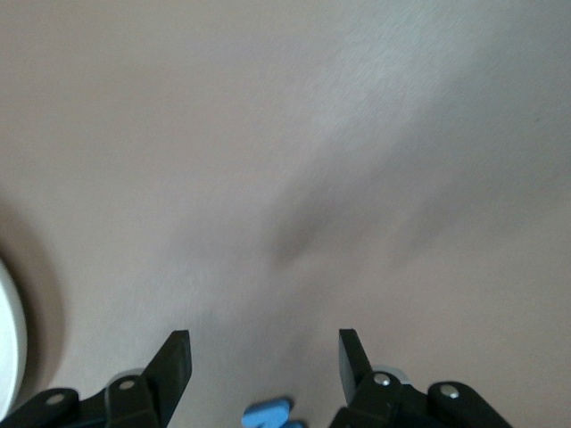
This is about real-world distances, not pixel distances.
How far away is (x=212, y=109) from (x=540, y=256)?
8.65 inches

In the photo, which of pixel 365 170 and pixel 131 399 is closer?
pixel 131 399

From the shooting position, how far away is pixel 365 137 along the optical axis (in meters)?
0.209

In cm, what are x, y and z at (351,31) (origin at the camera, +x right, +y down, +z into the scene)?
(3.8, -10.9, 20.3)

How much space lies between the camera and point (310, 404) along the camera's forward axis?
0.754 feet

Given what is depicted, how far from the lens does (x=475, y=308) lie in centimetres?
21.4

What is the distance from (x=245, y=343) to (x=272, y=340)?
1.8cm

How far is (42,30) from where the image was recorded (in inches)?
8.60

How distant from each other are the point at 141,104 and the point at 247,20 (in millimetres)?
84

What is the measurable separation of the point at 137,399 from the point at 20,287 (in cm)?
19.8

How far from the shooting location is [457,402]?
9.7 cm

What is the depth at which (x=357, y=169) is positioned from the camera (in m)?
0.211

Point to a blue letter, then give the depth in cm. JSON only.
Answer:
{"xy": [268, 413], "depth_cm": 22.4}

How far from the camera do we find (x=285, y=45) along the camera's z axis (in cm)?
20.7

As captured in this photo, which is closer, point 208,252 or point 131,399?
point 131,399

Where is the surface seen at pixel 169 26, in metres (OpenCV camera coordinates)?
(-0.073, -0.117, 0.212)

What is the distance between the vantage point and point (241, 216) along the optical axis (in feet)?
0.722
